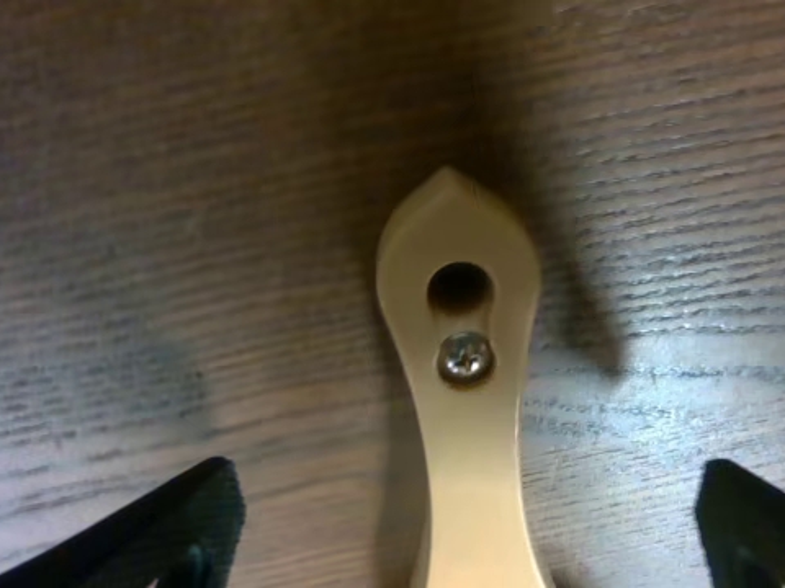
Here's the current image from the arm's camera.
Verify: TCP axis passes within 2 centimetres of the wooden handle. (yes/no)
=> No
What depth does the camera see the wooden handle at? (Unit: centimeters) Answer in a sentence.
=> The wooden handle sits about 8.6 centimetres away.
